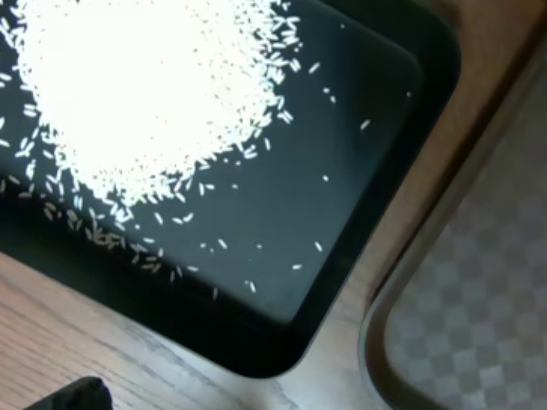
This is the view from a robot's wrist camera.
How far from the camera would you say the spot at pixel (436,29) is? [cm] Tell me briefly.
=> Estimated at 23.7 centimetres.
Looking at this photo, what's the depth of the spot at pixel (457,216)? [cm] Tell me briefly.
=> Roughly 24.7 centimetres from the viewpoint.
At what distance from the camera does the spot at pixel (235,385) appear? [cm] Tell me briefly.
=> 27.5 centimetres.
